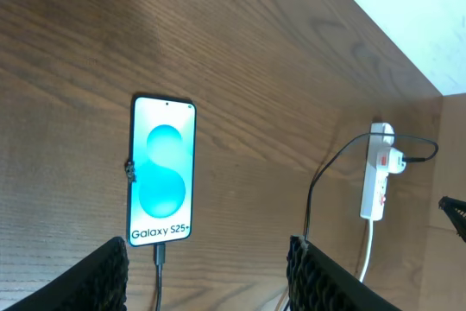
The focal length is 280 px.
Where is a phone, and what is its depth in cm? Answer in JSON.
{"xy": [163, 115], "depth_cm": 30.2}
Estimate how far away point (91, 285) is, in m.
0.07
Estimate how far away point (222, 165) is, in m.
0.36
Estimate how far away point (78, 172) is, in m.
0.26
